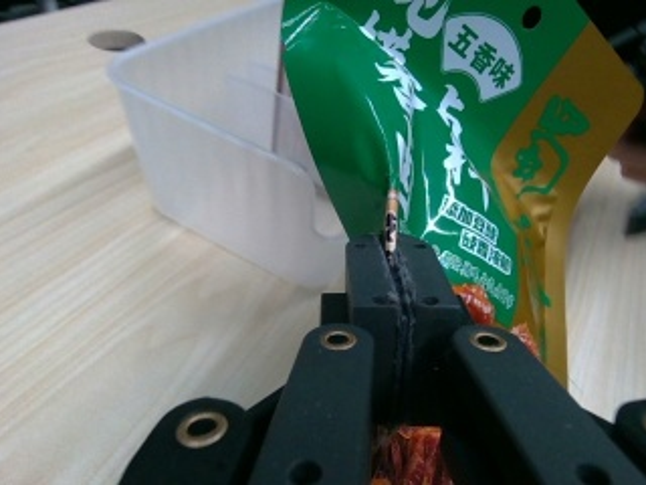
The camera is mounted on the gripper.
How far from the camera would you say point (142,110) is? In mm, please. Roughly 208 mm from the viewpoint.
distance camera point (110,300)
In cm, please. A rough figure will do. It's roughly 23 cm from the lens.
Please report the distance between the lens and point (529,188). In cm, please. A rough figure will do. I'd estimate 17 cm.
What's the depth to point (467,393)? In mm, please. Point (467,393) sits about 63 mm away.
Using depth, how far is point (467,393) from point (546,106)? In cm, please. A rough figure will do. It comes to 13 cm.
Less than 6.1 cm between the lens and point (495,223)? no
